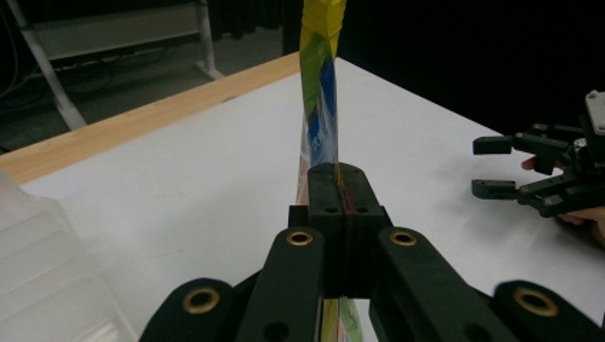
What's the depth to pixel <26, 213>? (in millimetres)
The camera is 248 mm from pixel <26, 213>.

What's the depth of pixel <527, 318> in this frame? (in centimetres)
It's roughly 5.2 cm from the lens.

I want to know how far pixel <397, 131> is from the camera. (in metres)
Somewhere near 0.457 m.

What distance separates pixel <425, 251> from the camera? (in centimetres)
6.7 cm from the camera.

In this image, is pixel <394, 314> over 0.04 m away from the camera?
Yes

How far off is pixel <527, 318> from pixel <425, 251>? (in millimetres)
About 20 mm.

